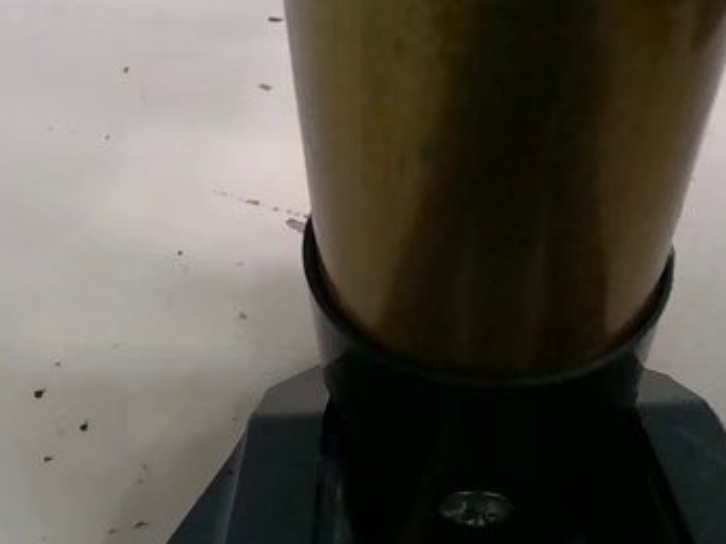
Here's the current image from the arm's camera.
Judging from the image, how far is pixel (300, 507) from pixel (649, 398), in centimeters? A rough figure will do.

3 centimeters.

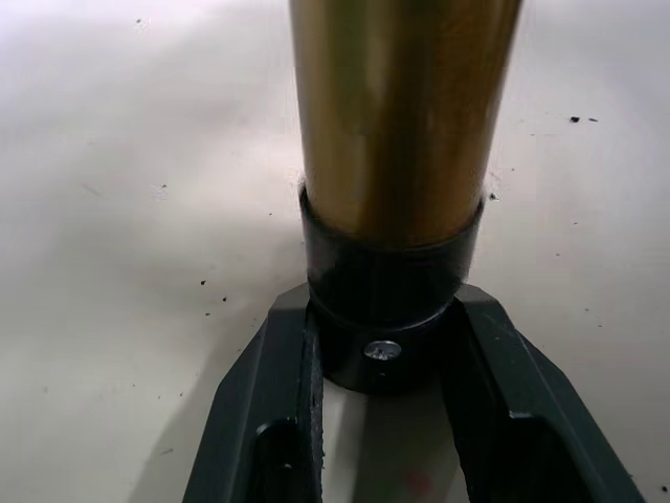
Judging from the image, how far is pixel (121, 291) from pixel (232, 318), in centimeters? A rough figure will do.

3 centimeters.

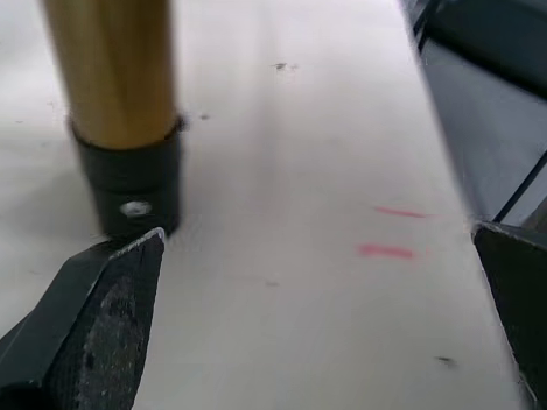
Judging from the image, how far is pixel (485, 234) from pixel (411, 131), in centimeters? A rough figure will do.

14 centimeters.

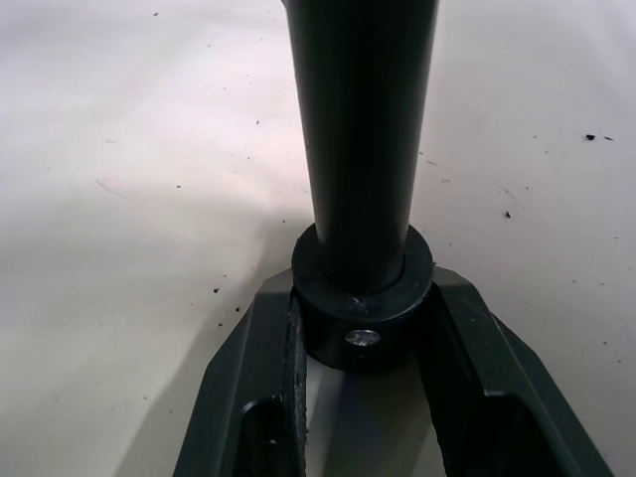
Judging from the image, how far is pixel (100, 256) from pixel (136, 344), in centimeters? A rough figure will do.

3 centimeters.

